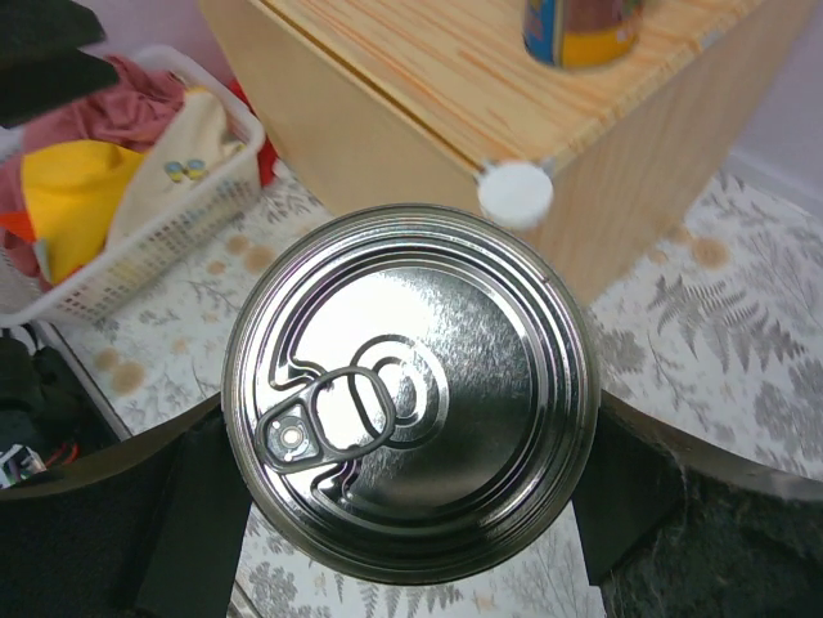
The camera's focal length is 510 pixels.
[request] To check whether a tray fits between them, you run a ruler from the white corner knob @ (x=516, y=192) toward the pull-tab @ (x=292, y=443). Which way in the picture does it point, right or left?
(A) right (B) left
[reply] B
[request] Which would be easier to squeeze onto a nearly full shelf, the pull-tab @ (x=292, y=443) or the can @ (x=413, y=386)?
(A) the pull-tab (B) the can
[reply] A
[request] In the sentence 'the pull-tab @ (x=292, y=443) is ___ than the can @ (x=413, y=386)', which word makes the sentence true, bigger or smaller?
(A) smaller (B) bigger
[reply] A
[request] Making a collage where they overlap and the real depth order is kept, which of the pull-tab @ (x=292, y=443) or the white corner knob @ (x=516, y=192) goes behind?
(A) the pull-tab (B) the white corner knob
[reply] B
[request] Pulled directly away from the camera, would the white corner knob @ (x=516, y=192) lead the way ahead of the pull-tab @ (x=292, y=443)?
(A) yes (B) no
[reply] A
